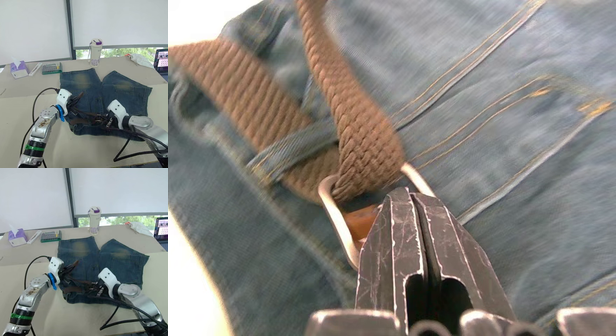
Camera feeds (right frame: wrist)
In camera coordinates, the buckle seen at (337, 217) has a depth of 9.5 cm.
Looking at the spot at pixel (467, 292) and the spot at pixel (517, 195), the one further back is the spot at pixel (517, 195).
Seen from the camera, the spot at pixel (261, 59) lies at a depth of 16.1 cm.
